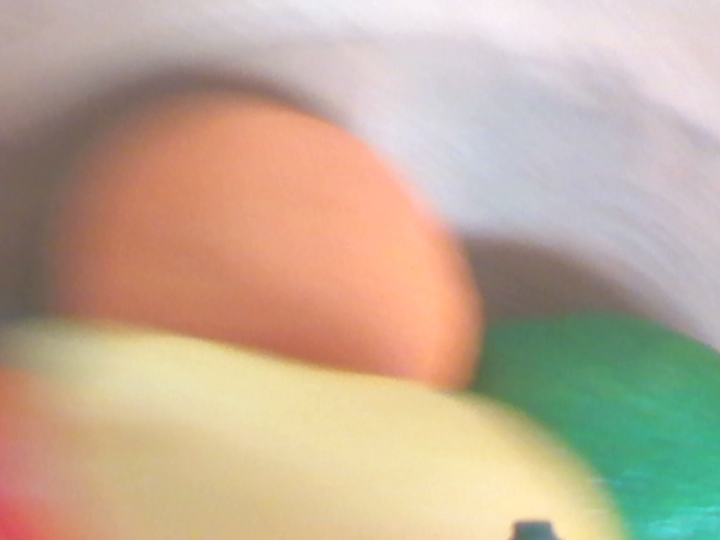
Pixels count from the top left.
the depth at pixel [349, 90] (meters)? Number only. 0.240
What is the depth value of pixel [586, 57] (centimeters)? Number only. 24.9
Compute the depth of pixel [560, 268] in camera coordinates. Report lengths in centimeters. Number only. 27.0
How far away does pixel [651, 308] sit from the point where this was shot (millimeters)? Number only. 278
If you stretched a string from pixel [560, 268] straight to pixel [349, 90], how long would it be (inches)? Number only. 2.4
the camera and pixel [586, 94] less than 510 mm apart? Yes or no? yes
